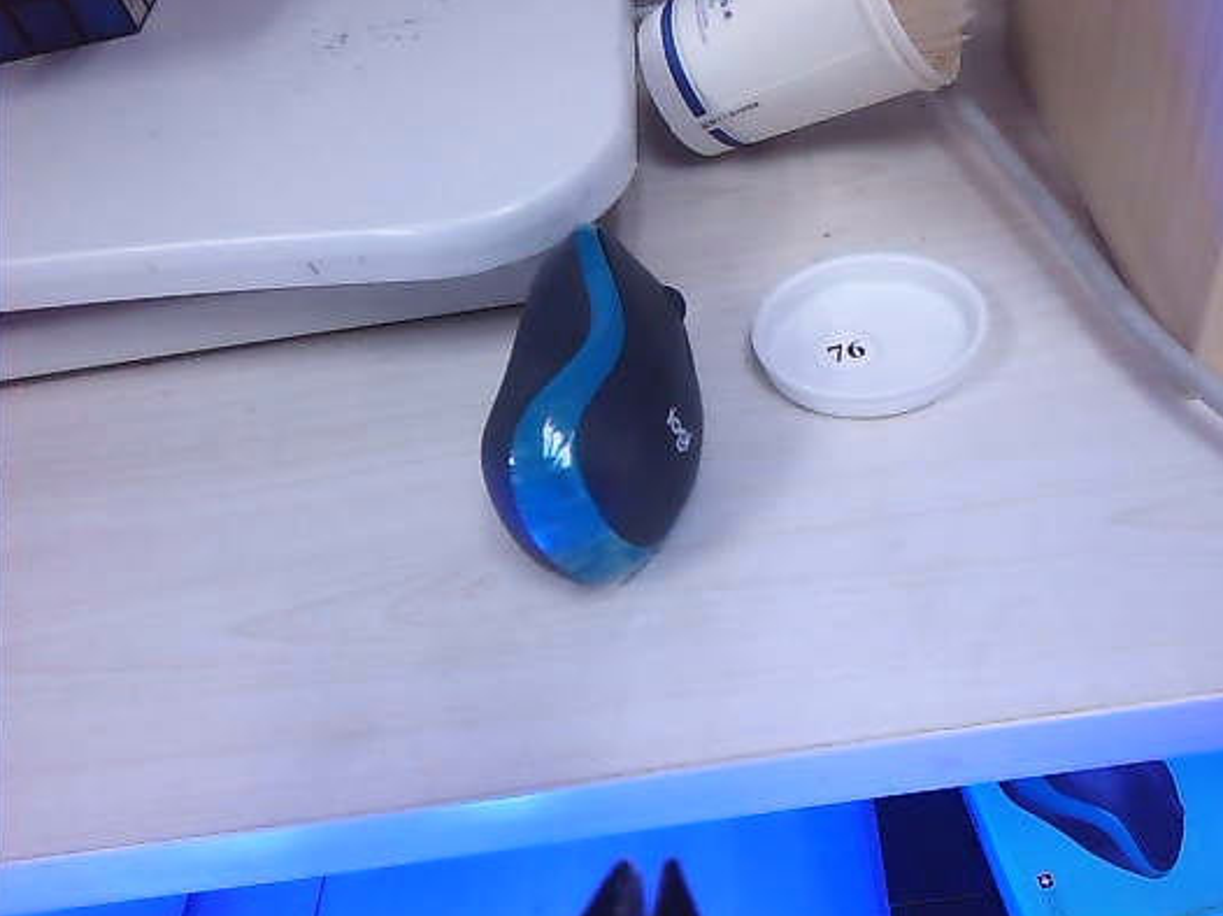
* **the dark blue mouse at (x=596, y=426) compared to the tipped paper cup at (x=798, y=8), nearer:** the dark blue mouse
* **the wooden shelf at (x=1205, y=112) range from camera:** 24.1cm
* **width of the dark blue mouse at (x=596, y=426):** 4.8cm
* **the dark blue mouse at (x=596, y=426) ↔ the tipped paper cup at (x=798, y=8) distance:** 17.0cm
